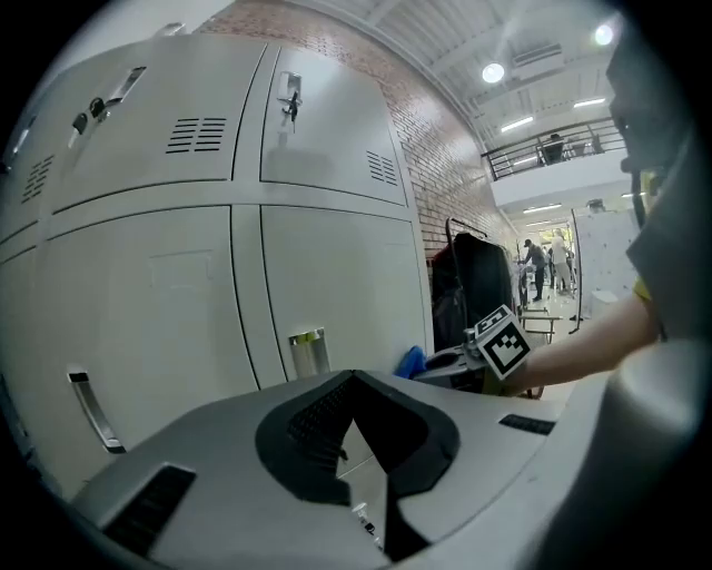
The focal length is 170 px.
Question: Could you estimate how far pixel (328,194) is from the camera (cm)? Answer in a sentence.
Answer: The depth at pixel (328,194) is 20.8 cm.

Question: Judging from the image, how far is pixel (462,209) from pixel (428,167) (cm)? Answer in a sentence.
Answer: The estimated distance from pixel (428,167) to pixel (462,209) is 68.8 cm.

Question: From the camera, how far is pixel (223,355) (cm)? Answer in a sentence.
Answer: Relative to the camera, pixel (223,355) sits at a depth of 13.2 cm.

Question: Let me know the depth of pixel (506,322). In cm, please. Answer in a sentence.
Answer: Measured from the camera, pixel (506,322) is 17.6 cm away.

Question: Please give distance of pixel (223,355) from pixel (419,212). In cm, please. Answer in a sentence.
Answer: From pixel (223,355) to pixel (419,212) it is 124.0 cm.

